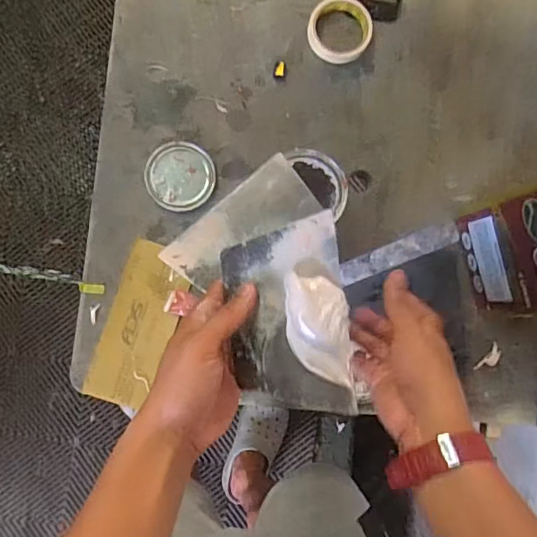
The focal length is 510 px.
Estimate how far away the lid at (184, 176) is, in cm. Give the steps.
Opposite edges: (143, 176), (216, 176)
Actual span ~ 10.6 cm
Span in the image = 216 - 143 = 73 px
Distance from the camera = focal length * actual span / span in the image = 510 * 10.6 / 73 = 74.1 cm
